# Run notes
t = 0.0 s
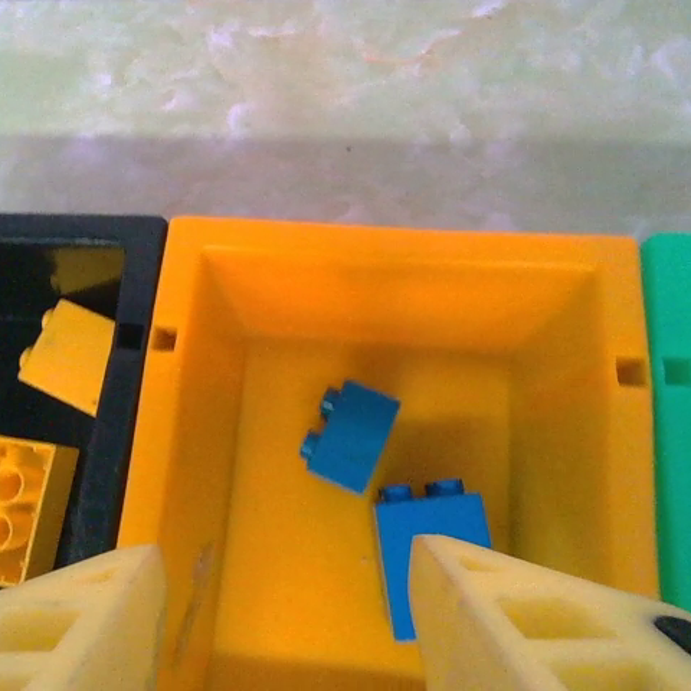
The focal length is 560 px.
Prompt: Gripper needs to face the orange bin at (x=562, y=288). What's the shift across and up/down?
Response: 7.3 centimetres to the right, 2.5 centimetres up

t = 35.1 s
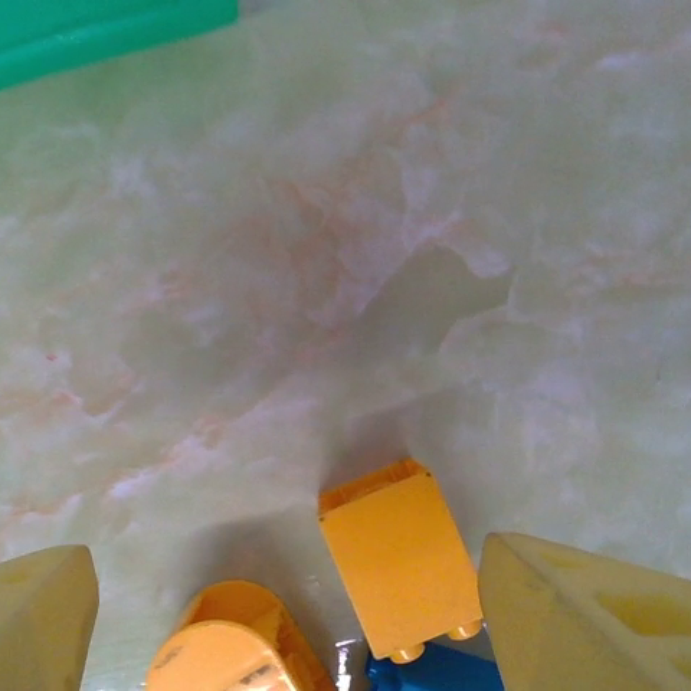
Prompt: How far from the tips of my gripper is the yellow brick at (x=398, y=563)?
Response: about 5.7 centimetres

